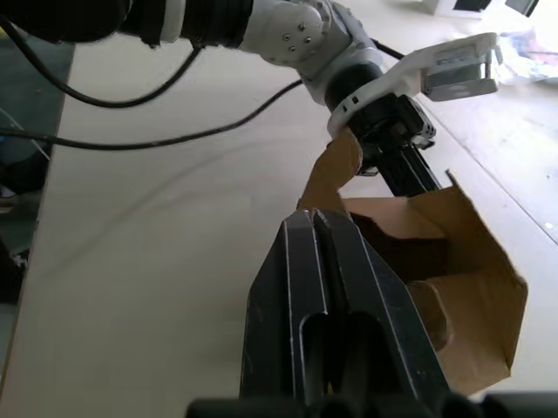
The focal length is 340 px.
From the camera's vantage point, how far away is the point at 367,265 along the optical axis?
6.8cm

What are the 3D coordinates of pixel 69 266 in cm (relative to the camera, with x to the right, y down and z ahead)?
(-13.3, 3.6, 21.4)

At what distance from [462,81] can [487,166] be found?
0.16 metres

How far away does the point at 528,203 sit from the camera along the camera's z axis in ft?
0.97

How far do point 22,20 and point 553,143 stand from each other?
0.48m

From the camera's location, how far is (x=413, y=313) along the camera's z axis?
6.1 centimetres

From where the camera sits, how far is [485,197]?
0.29 meters

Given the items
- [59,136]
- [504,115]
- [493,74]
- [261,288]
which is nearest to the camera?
[261,288]

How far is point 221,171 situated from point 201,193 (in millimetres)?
30

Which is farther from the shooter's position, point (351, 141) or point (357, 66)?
point (357, 66)

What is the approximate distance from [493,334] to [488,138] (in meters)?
0.32

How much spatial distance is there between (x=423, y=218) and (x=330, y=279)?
11.5cm

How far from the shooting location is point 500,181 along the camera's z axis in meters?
0.31

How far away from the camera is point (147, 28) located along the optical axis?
19.9cm

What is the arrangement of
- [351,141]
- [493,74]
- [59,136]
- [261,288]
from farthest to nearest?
1. [59,136]
2. [493,74]
3. [351,141]
4. [261,288]

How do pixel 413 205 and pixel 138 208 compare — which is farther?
pixel 138 208

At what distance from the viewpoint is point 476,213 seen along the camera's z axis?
0.446 ft

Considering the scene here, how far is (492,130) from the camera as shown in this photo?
1.238 feet

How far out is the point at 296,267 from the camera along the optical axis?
6.7 cm

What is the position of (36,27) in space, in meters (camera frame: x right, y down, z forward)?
(-0.128, -0.096, 0.176)

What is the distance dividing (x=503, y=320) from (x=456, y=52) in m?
0.16

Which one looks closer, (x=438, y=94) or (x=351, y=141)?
(x=351, y=141)

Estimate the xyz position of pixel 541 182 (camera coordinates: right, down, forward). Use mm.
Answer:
(249, -25, 318)
